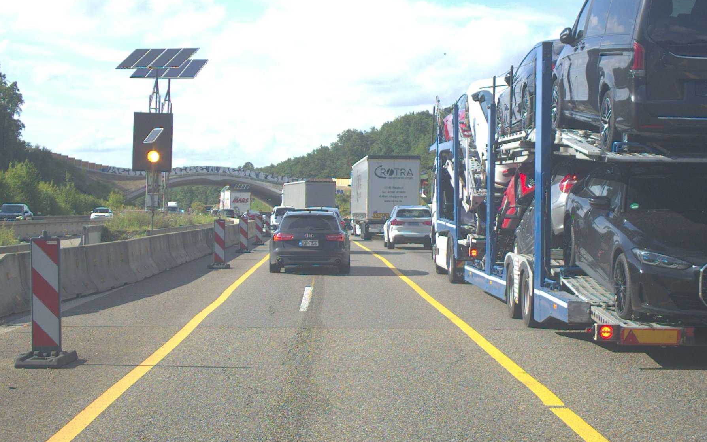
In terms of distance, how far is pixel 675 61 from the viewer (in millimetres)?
12832

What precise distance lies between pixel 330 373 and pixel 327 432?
3345 millimetres

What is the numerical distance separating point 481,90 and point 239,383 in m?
15.9

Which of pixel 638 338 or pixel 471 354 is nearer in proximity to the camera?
pixel 638 338

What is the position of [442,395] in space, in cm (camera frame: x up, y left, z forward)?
(-140, -72, 1094)

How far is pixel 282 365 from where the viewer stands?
1298 cm

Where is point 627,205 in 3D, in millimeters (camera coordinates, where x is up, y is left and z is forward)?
(174, -3193, 15786)

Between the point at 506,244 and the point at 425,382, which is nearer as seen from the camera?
the point at 425,382

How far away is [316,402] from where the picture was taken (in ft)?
34.5

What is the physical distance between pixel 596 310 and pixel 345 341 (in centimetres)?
306

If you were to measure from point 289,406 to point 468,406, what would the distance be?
138 centimetres

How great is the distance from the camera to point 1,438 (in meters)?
8.85

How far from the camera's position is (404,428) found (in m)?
9.30

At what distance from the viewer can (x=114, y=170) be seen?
12.8 m

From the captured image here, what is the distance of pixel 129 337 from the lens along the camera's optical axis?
1553 cm

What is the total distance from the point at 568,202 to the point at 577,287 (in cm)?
220

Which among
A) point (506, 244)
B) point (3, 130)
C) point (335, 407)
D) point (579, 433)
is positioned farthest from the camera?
point (506, 244)

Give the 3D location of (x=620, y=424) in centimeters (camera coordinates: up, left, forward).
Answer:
(-144, -189, 963)

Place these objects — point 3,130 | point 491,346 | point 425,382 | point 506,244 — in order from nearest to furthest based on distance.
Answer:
1. point 425,382
2. point 3,130
3. point 491,346
4. point 506,244

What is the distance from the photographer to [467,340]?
52.3 feet

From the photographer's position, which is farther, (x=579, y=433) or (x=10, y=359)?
(x=10, y=359)

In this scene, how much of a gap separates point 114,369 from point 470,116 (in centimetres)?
1447

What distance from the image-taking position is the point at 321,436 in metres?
9.06
